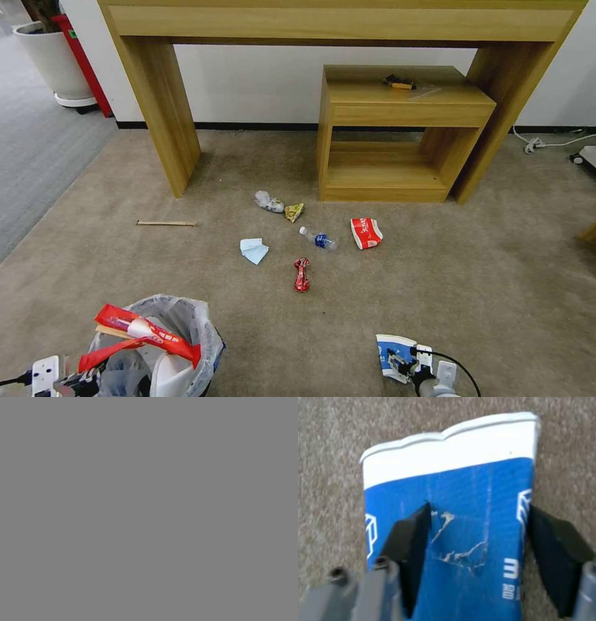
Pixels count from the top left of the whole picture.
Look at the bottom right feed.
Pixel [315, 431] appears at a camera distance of 175 millimetres.
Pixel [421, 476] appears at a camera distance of 137 millimetres.
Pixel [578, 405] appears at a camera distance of 117 millimetres.
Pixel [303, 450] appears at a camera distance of 175 millimetres.
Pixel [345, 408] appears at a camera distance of 169 millimetres.
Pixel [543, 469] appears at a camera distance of 120 millimetres.
